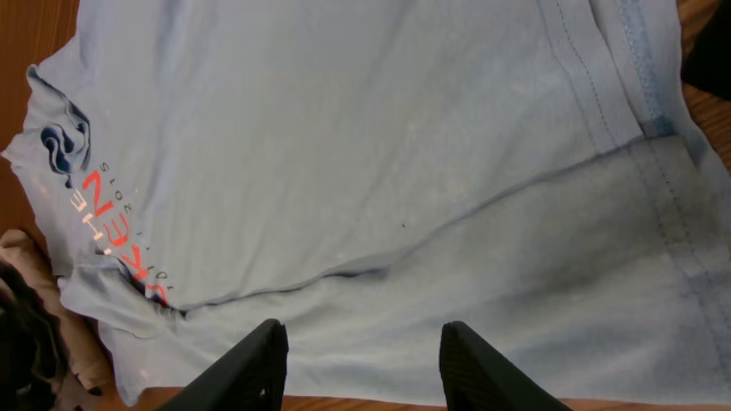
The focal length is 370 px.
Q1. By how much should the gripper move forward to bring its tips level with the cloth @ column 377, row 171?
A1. 12.8 centimetres

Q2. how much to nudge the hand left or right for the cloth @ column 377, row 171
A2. right by 0.8 centimetres

